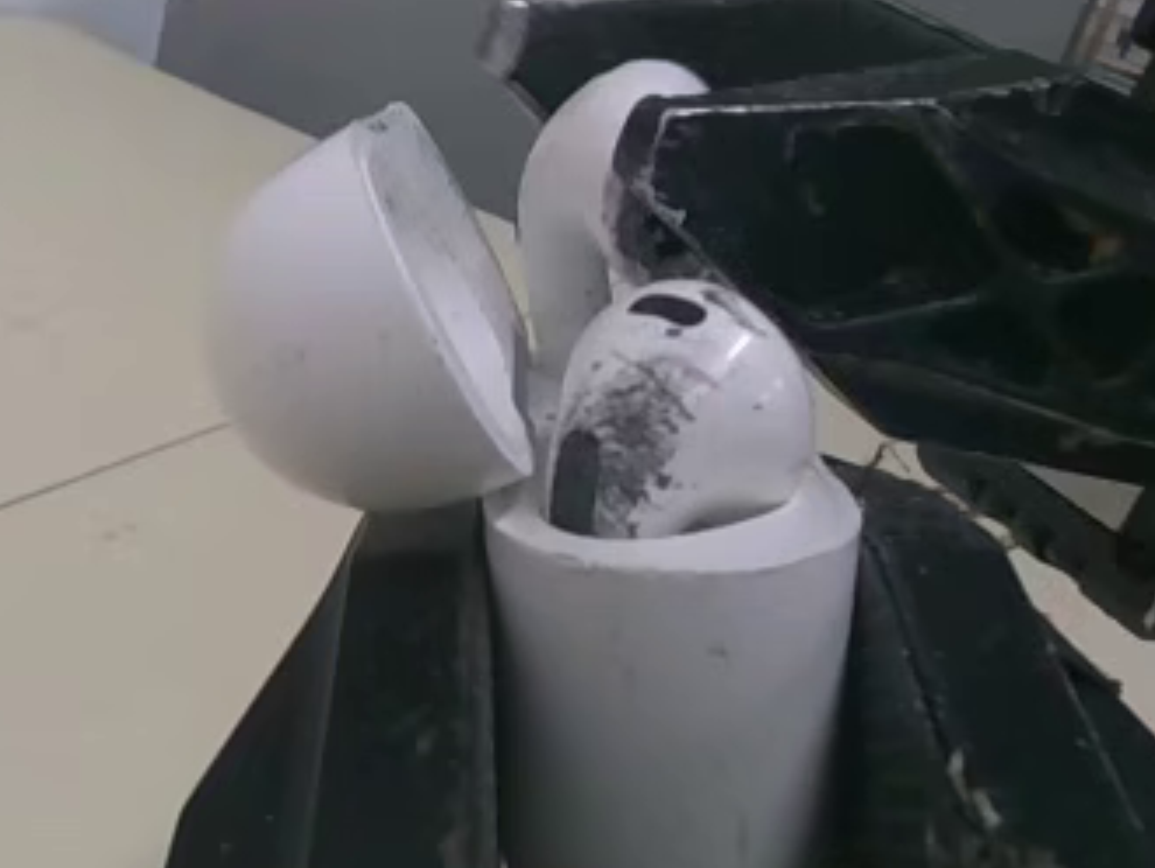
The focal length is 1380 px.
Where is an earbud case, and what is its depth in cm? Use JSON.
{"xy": [670, 729], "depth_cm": 6.9}
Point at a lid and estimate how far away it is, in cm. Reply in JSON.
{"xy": [358, 306], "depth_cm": 7.1}
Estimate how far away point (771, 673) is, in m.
0.068
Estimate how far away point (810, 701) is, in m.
0.070
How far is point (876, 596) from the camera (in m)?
0.071
